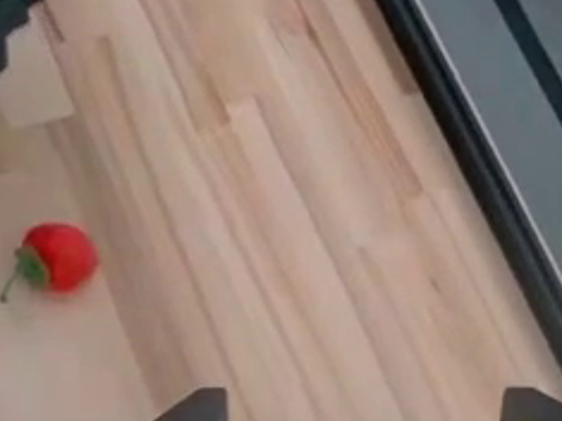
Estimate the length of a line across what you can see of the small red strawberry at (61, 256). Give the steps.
True size ≈ 4.3 cm
Edges: (18, 262), (96, 253)
Apparent size = √((96 − 18)² + (262 − 253)²) = 79 px
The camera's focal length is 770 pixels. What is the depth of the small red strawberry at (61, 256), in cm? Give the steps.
Distance = focal length × true size / apparent size = 770 × 4.3 / 79 = 41.9 cm
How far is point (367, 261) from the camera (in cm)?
53.0
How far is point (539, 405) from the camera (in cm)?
9.6
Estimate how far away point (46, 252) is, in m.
0.425
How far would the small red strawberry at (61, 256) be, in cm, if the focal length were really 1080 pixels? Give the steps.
Distance = focal length × true size / apparent size = 1080 × 4.3 / 79 = 58.8 cm
